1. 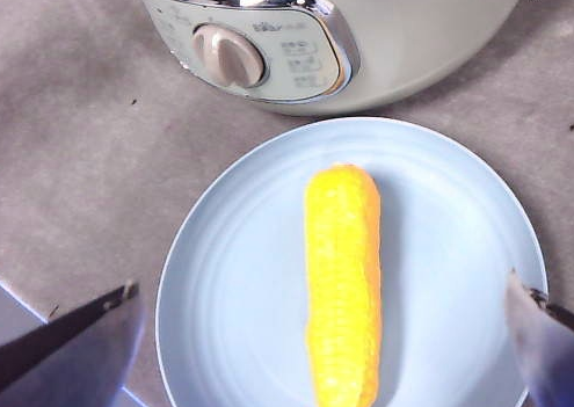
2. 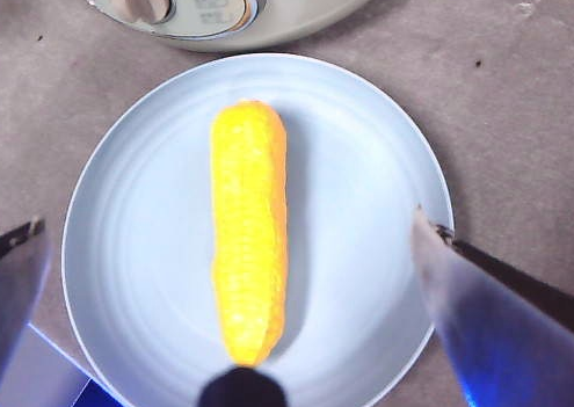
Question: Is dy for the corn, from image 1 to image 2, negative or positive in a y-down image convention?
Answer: negative

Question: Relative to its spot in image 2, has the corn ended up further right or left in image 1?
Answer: right

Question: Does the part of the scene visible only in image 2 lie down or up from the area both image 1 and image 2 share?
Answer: down

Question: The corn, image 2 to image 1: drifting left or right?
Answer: right

